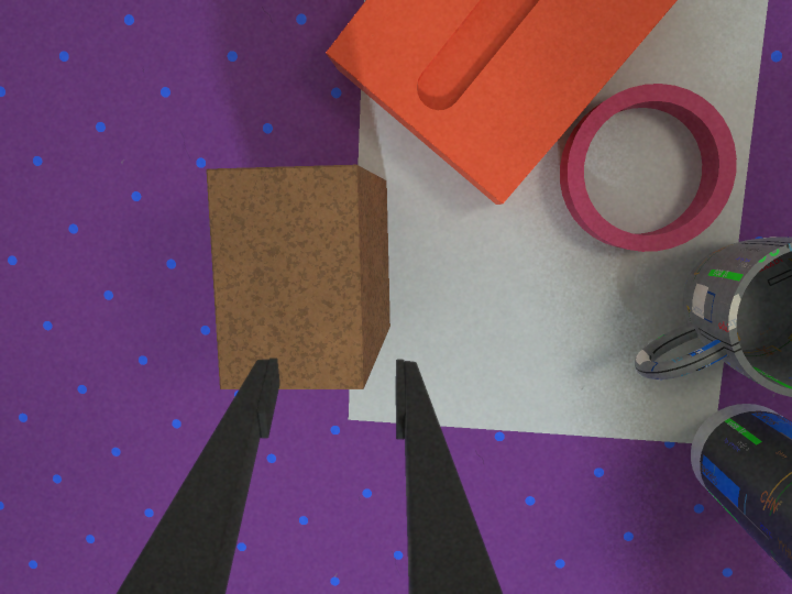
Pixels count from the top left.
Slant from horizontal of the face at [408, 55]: 0°
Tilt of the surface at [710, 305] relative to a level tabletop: 88°
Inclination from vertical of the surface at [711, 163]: 0°
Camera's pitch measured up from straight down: 9°
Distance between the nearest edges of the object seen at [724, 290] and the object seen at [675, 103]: 0.6 inches
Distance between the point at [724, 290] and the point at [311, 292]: 8.5 inches
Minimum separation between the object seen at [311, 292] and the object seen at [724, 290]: 5.7 inches
